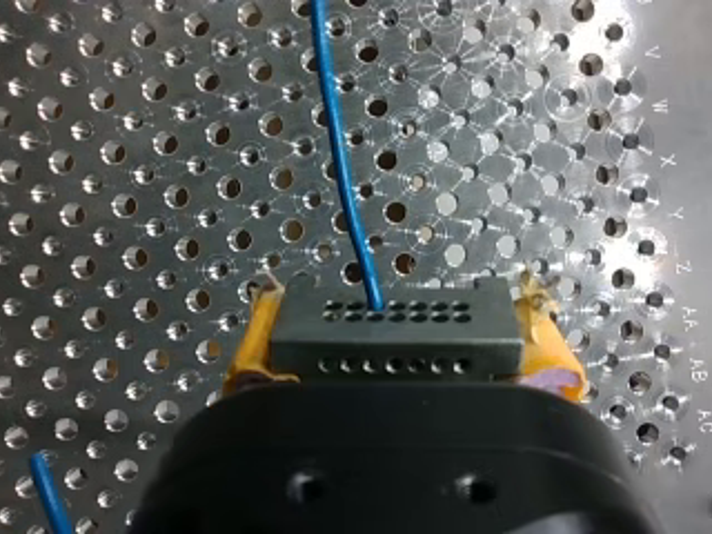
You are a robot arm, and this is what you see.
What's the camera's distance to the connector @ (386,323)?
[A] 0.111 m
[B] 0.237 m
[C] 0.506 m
A
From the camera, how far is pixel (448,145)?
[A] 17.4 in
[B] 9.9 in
B
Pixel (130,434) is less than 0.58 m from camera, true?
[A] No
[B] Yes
B
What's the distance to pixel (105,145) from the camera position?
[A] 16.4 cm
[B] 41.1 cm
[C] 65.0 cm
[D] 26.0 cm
D
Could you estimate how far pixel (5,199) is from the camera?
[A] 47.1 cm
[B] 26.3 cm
B
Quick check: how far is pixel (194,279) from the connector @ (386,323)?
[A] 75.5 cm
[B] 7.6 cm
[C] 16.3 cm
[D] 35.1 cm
C
